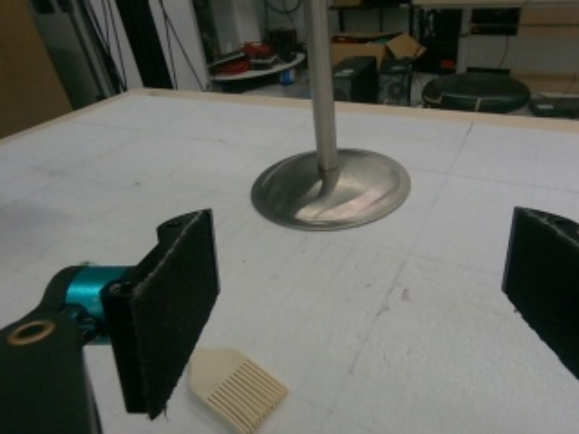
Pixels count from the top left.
- Report the depth value at the point at (366,47). No need to be exact.
- Approximately 8 ft.
- how far away is the point at (24,58) from the camera in this shot
No need to be exact.
- Approximately 6 ft.
- Can you tell me whether the point at (129,358) or the point at (518,378) is closer to the camera?
- The point at (129,358).
- What distance separates the point at (15,58) from the camera? No need to be exact.
- Approximately 6 ft.
- Estimate the camera's range to the point at (259,76). No need to be exact.
- Approximately 10 ft.
